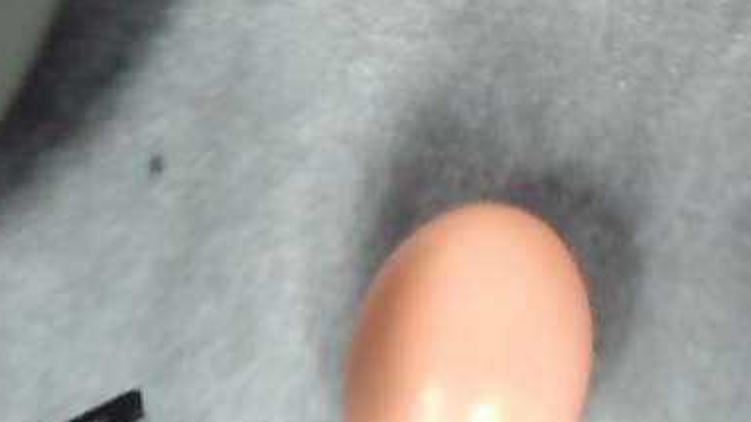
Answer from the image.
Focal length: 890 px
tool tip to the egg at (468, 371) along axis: 0.6 in.
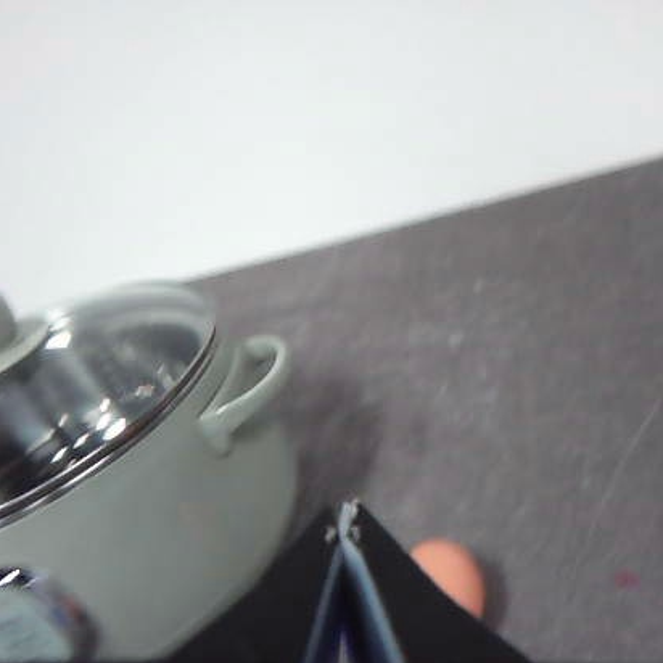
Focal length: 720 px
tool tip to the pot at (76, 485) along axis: 6.2 in.
